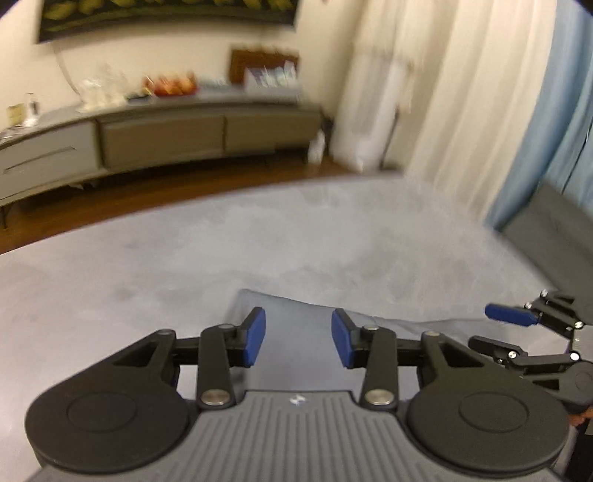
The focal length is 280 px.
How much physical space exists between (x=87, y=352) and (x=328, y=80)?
2062 mm

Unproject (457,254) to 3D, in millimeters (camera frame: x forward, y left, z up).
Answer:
(459, -298, -2)

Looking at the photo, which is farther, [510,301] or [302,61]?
[302,61]

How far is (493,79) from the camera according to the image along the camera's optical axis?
3.567ft

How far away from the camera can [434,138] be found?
1.618 m

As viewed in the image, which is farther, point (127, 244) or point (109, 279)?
point (127, 244)

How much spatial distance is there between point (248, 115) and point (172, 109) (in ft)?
1.222

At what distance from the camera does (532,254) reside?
74.7 cm

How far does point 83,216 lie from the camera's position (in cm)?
97.9

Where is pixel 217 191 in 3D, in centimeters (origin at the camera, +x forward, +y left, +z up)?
(128.2, 39.9, 29.8)

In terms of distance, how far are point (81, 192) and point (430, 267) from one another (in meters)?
1.547

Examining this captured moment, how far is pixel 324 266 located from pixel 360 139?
159.9 cm

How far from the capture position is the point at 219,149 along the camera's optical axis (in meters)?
1.253

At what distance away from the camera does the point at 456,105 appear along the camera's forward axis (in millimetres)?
1389

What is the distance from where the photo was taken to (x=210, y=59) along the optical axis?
48.09 inches

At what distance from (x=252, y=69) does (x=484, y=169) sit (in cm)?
153.9

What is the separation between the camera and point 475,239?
0.525 metres

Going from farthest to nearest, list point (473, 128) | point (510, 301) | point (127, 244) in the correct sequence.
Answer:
1. point (473, 128)
2. point (510, 301)
3. point (127, 244)

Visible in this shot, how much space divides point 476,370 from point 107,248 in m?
0.392

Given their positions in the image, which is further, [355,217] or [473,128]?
[473,128]

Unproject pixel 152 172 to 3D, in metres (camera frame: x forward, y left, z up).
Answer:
(1.311, 0.796, 0.439)

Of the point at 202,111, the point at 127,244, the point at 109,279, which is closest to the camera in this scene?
the point at 109,279

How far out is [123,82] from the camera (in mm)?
883
